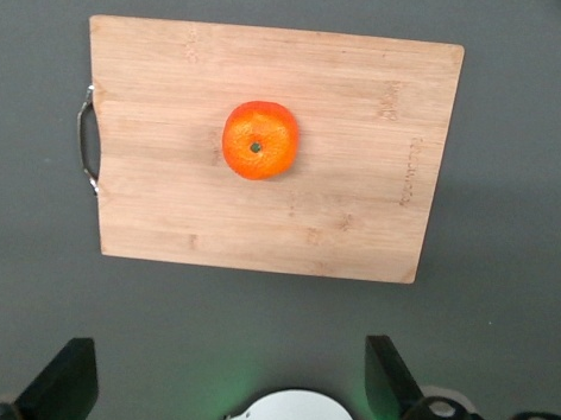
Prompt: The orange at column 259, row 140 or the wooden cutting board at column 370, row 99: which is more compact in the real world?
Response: orange

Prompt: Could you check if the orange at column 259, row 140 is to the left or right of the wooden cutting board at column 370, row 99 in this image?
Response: left

